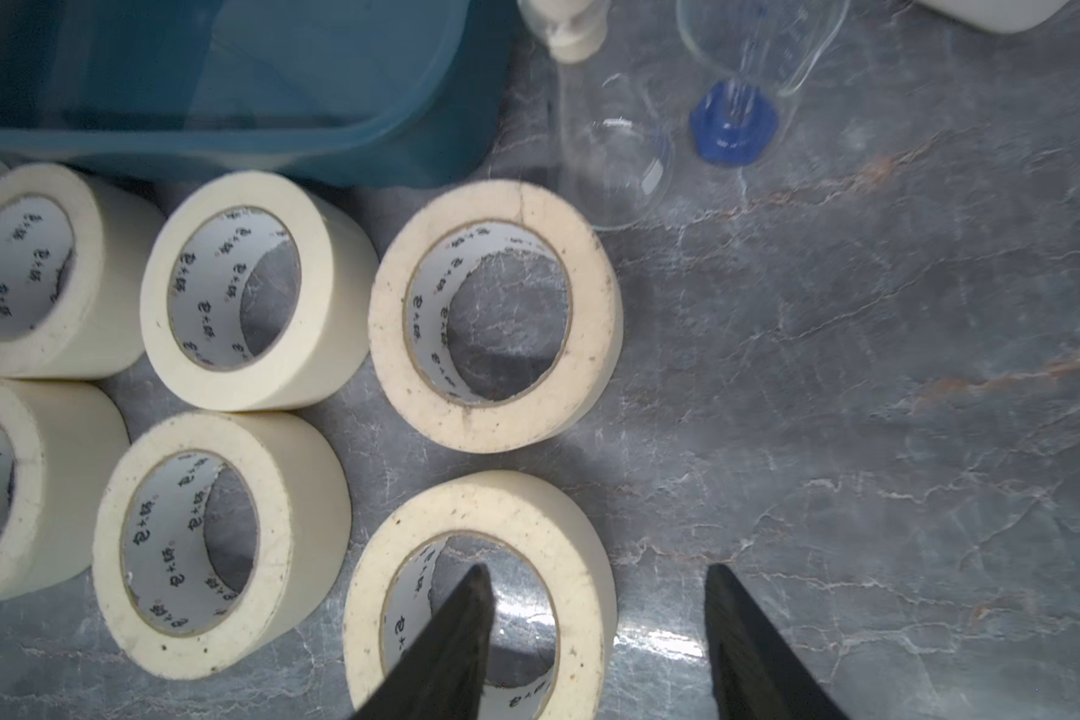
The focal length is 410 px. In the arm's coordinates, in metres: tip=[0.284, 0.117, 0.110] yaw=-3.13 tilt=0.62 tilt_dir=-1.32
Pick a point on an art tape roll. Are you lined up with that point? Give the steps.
Art tape roll: pixel (180, 622)
Spot straight below the gripper: (633, 499)
Offset right in the picture ≈ -0.224 m
Offset up in the picture ≈ -0.059 m
Picture right, in the arm's axes = (cos(yaw), sin(yaw)) = (cos(-3.13), sin(-3.13)) = (-1.000, -0.012)
Picture up, in the arm's axes = (-sin(yaw), cos(yaw)) = (0.012, -1.000)
Move = offset right × picture right + offset up × picture up = -0.224 × (-1.000, -0.012) + (-0.059) × (0.012, -1.000) = (0.223, 0.062) m
New position = tip + move = (0.284, 0.117) + (0.223, 0.062) = (0.507, 0.179) m
Length of the move = √(0.223² + 0.062²) = 0.231 m
Lined up (within 0.02 m)? 0.231 ≥ 0.02, so no
